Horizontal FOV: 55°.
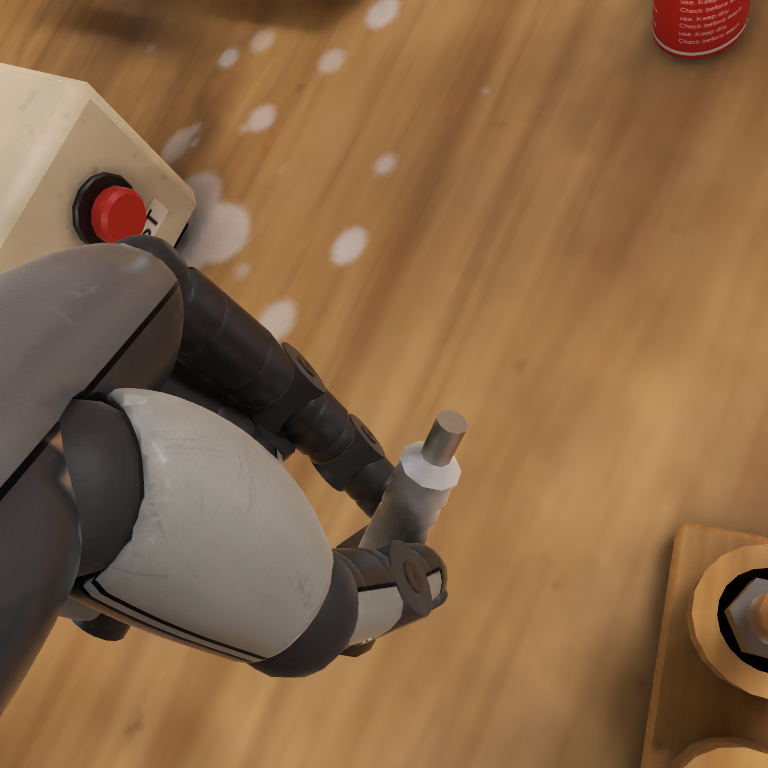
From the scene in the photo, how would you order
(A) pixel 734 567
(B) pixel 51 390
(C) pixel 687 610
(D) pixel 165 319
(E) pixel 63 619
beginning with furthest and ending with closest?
(E) pixel 63 619 > (C) pixel 687 610 > (A) pixel 734 567 > (D) pixel 165 319 > (B) pixel 51 390

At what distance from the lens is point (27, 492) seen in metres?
0.064

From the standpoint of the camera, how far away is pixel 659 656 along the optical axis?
21.6cm

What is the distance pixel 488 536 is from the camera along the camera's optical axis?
0.252 m

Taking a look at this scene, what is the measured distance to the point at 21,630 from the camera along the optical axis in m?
0.060

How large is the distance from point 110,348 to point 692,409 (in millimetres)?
208

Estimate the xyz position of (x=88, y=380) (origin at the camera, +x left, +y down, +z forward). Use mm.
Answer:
(31, 0, 79)

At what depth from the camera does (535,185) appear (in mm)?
290

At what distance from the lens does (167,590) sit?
78 millimetres

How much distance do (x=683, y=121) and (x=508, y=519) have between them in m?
0.164

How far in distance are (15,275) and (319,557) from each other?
5.1 centimetres

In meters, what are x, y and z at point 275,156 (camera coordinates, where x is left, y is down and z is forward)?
(0.050, -0.104, 0.338)

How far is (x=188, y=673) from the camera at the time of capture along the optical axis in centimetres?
27.0

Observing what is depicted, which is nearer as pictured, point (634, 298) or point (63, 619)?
point (634, 298)

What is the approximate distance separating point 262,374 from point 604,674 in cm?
15.8

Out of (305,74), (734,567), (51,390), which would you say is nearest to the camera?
(51,390)

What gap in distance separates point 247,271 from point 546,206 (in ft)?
0.422

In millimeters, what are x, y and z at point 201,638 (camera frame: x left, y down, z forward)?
(21, 30, 86)

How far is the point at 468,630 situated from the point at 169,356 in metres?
0.177

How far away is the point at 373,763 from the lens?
0.786 feet

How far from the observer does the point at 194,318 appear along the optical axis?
0.120 m

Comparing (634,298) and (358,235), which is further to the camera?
(358,235)
